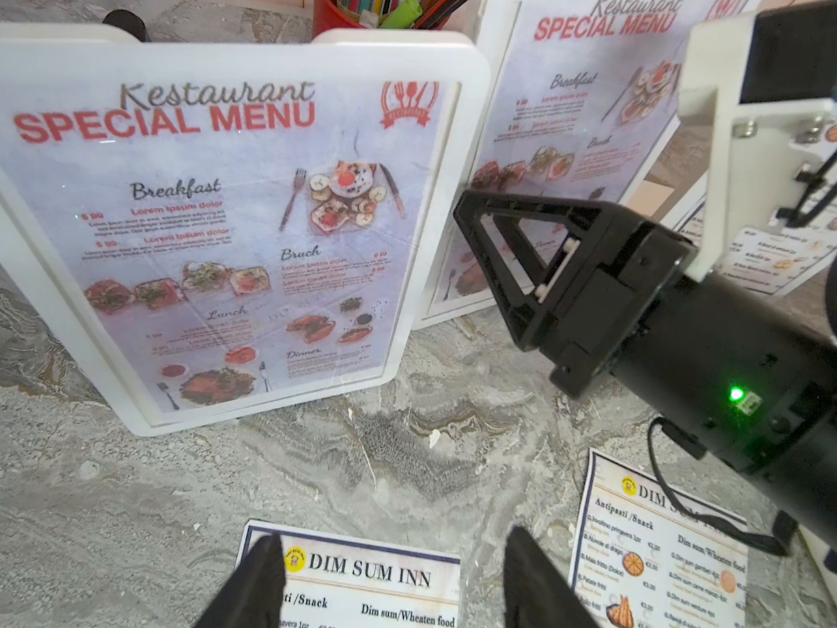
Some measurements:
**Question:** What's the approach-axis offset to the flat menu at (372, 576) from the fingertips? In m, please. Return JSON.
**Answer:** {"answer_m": 0.107}

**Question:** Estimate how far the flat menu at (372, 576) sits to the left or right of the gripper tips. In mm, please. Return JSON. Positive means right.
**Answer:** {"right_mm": -12}

